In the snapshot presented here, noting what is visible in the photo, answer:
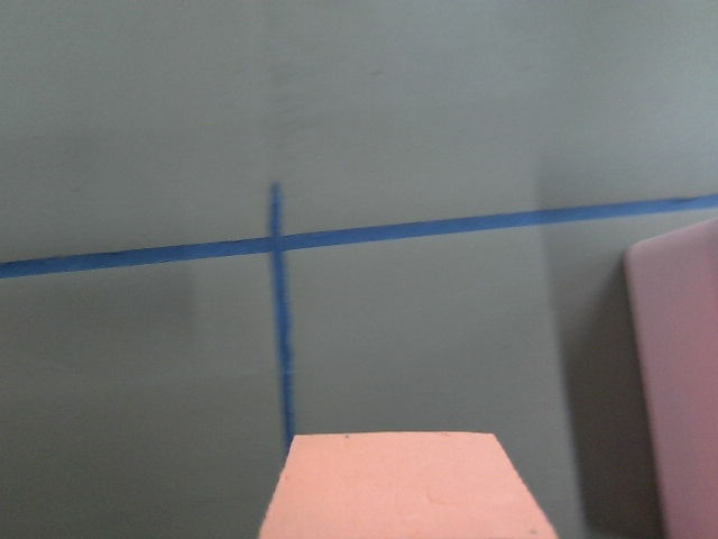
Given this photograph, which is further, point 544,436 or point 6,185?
point 544,436

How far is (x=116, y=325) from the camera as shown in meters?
0.32

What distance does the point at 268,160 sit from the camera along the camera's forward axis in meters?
0.34

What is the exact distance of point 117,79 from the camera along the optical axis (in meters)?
0.33

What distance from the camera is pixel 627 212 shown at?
374mm

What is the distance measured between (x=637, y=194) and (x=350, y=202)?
209mm

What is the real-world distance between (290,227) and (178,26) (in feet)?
0.49

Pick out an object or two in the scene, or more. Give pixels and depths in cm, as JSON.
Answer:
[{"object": "orange block", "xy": [404, 489], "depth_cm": 11.8}]

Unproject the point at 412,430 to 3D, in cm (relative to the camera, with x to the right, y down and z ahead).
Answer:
(3.5, 10.3, 34.2)

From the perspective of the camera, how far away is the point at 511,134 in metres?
0.37

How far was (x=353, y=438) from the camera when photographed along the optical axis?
5.58 inches

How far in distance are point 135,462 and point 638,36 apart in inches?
17.93

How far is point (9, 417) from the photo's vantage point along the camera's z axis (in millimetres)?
310

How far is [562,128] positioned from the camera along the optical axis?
0.37 metres

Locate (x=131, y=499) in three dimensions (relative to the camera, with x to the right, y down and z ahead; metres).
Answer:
(-0.138, 0.137, 0.316)

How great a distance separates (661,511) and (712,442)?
0.09 m

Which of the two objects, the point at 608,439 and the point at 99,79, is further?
the point at 608,439
